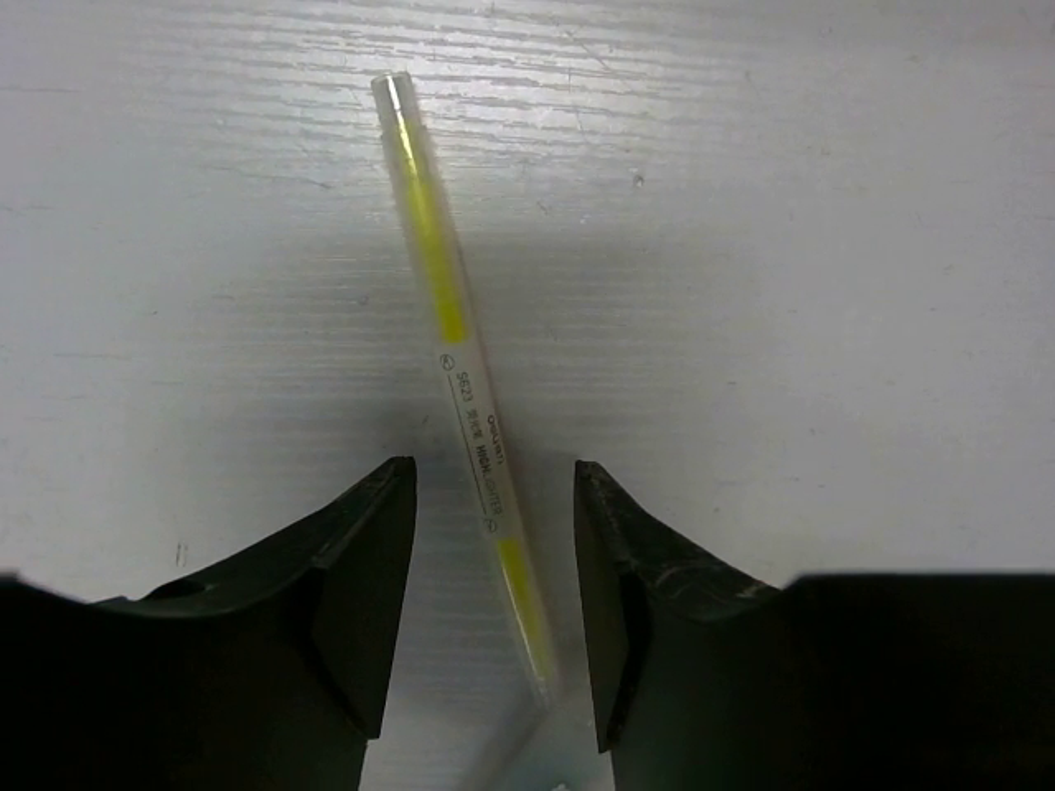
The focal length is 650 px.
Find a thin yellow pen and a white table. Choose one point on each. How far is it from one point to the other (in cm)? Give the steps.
Thin yellow pen: pixel (447, 322), depth ~ 14.4 cm
White table: pixel (792, 248), depth ~ 14.5 cm
Difference in the image plane ~ 7.9 cm
Depth difference = 14.5 - 14.4 = 0.1 cm
Total distance = sqrt(difference in the image plane**2 + depth difference**2) = sqrt(7.9**2 + 0.1**2) = 7.9 cm
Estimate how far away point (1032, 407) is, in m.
0.160
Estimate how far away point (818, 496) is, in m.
0.163
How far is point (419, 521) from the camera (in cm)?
15.8
